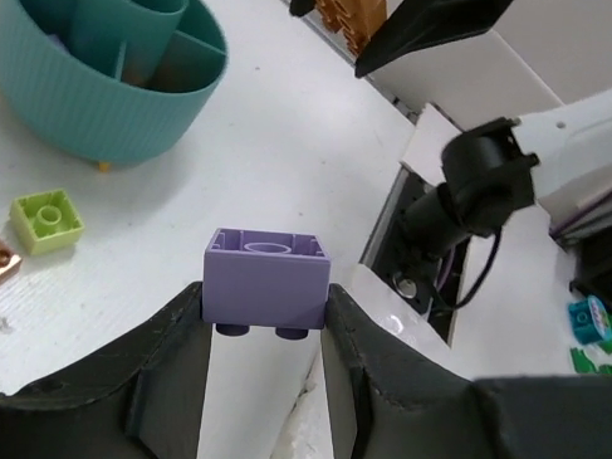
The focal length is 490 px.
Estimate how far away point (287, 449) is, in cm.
33.5
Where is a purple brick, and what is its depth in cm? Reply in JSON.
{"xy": [264, 279], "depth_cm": 12.7}
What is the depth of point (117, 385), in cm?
7.3
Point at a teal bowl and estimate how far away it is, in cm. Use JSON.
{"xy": [108, 63], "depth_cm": 32.4}
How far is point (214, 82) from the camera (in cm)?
33.7
